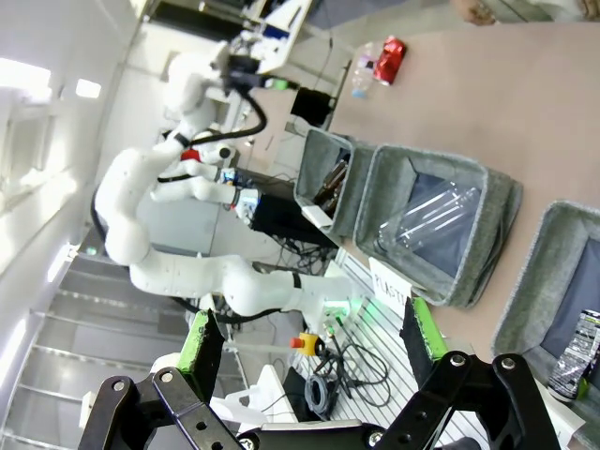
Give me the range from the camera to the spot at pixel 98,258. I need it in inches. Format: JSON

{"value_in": 156.0}

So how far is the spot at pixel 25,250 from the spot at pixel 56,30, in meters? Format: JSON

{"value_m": 2.011}

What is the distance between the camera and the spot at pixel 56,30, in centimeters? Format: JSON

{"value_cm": 195.0}

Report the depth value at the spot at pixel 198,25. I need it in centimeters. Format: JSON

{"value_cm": 474.1}

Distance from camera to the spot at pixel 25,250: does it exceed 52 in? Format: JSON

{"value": true}

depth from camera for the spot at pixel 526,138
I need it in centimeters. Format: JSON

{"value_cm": 45.2}

